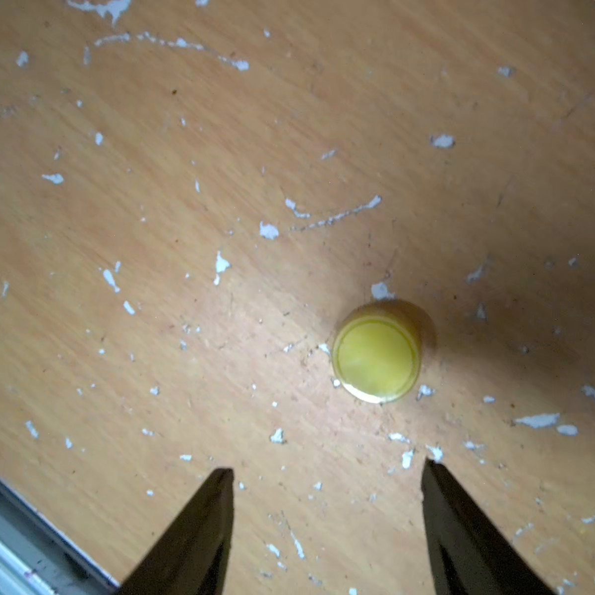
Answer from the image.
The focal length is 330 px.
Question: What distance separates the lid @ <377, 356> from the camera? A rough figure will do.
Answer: 122mm.

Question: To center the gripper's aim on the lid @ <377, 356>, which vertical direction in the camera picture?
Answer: Up.

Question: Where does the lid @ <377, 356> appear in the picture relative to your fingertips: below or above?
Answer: Above.

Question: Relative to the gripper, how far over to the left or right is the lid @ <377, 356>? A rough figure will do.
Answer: 20mm right.

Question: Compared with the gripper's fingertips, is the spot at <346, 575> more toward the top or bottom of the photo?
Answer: Bottom.

